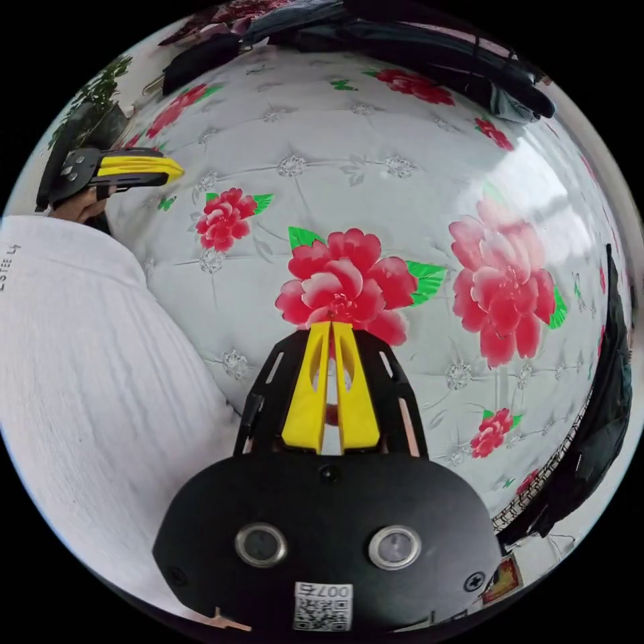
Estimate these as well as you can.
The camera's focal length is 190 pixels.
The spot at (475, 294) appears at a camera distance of 13.4 cm.
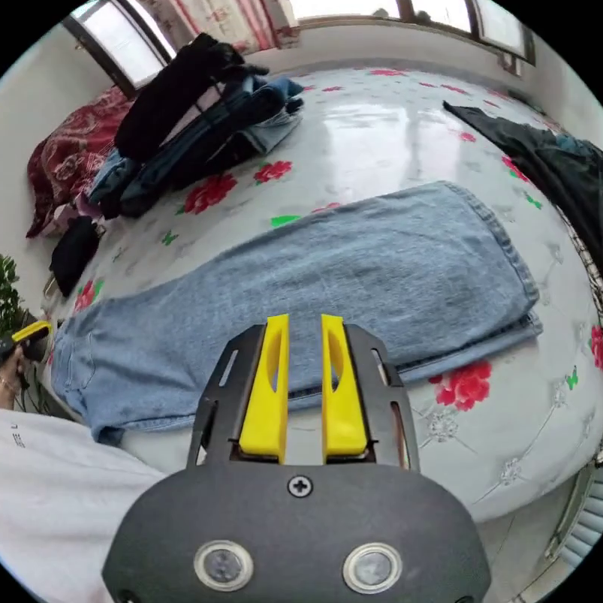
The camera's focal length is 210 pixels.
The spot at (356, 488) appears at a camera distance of 3.8 cm.
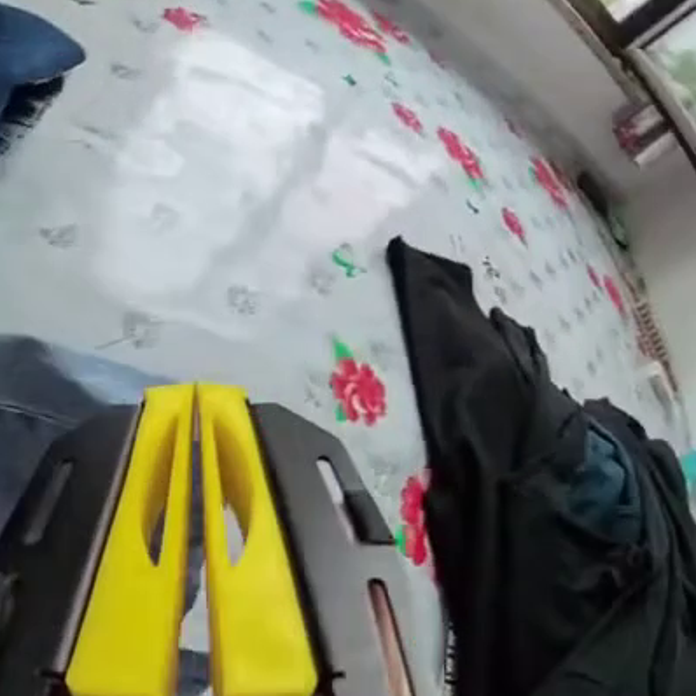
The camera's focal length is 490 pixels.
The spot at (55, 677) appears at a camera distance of 4.7 cm.
